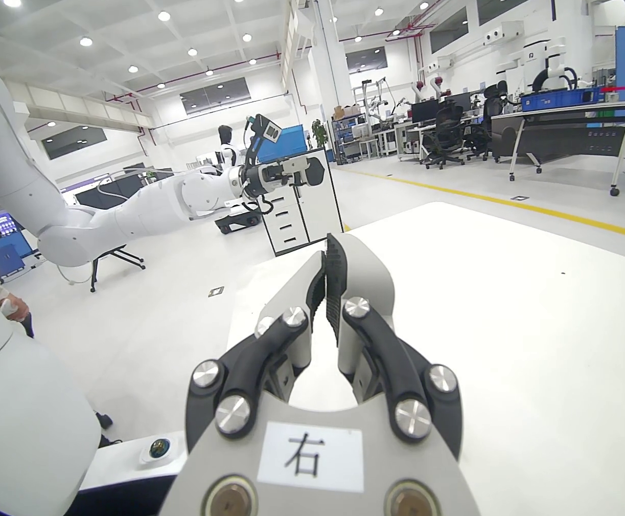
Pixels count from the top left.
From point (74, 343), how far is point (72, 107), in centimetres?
Estimated: 544.7 cm.
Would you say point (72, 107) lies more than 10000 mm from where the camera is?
no
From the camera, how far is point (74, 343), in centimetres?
Point (74, 343) sits about 232.4 cm away.
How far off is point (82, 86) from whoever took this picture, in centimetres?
It's 474.2 cm away.
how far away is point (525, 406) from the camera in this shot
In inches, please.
Roughly 7.8 in.
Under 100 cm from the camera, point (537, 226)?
no
